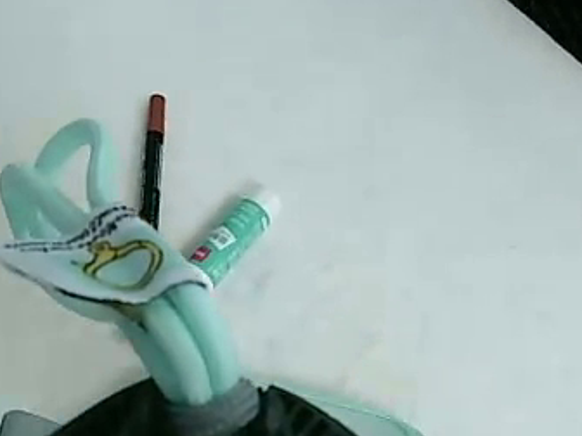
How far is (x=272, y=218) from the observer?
41.6 cm

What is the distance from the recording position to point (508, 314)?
421 millimetres

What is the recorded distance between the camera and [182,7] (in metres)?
0.470

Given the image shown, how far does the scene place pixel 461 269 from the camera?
0.428 metres

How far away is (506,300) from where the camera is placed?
42.5 centimetres

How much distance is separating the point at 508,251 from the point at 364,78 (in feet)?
0.432

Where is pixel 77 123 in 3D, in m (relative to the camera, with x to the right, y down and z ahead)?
(-0.113, -0.050, 0.411)

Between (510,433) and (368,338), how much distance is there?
0.084 metres

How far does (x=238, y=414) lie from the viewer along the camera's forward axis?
0.124 m

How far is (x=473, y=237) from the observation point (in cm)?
43.9

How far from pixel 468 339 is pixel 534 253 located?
2.78 inches

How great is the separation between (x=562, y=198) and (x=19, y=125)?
30.7cm

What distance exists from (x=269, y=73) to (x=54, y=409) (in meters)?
0.227

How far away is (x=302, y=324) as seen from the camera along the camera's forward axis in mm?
391

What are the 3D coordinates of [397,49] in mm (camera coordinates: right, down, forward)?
(64, -102, 492)

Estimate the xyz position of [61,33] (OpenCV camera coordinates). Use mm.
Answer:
(-129, -103, 442)

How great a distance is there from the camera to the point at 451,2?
1.709 ft

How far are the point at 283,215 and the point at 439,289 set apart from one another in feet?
0.301
